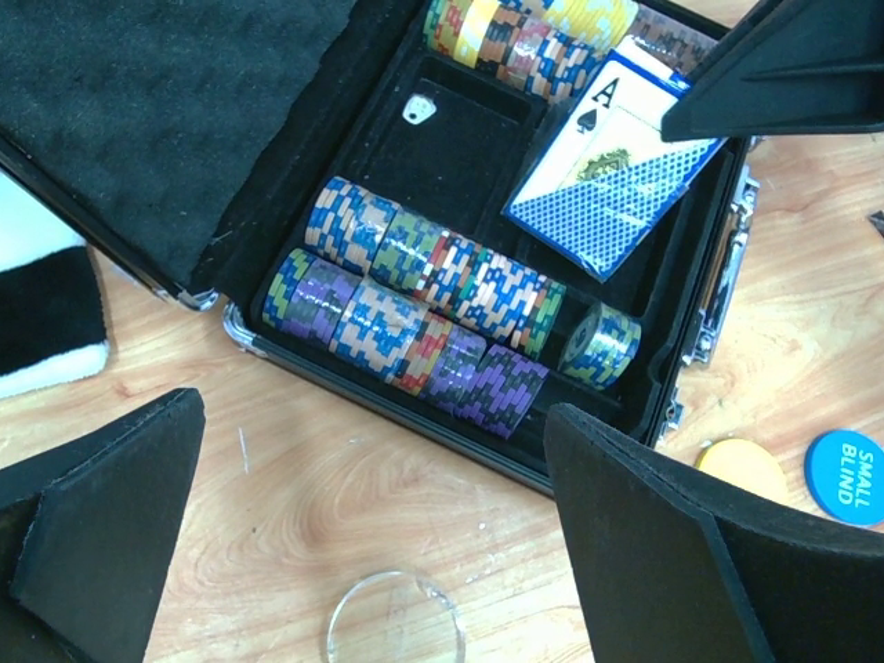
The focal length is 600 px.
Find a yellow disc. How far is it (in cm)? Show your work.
Location: (736, 462)
Endpoints: (708, 448), (787, 482)
Size in pixels = √((787 − 708)² + (482 − 448)²) = 86 px
Actual size ≈ 4.7 cm
Distance from the camera = focal length × actual size / size in pixels = 600 × 4.7 / 86 = 32.8 cm
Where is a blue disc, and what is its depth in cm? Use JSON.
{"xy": [850, 475], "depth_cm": 31.8}
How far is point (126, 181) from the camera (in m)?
0.233
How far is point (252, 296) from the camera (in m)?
0.275
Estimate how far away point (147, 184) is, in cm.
24.0
